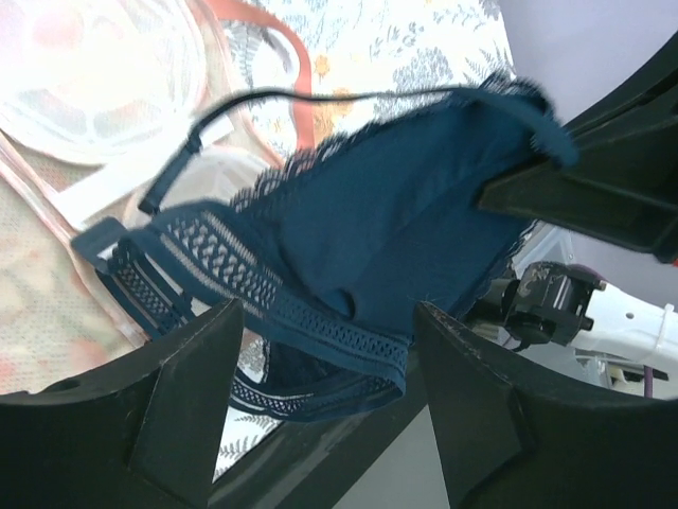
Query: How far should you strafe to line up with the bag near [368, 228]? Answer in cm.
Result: 1.7 cm right
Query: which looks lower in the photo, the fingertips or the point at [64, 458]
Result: the point at [64, 458]
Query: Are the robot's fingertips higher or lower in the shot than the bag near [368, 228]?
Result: lower
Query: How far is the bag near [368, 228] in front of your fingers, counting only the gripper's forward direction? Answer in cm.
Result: around 4.3 cm
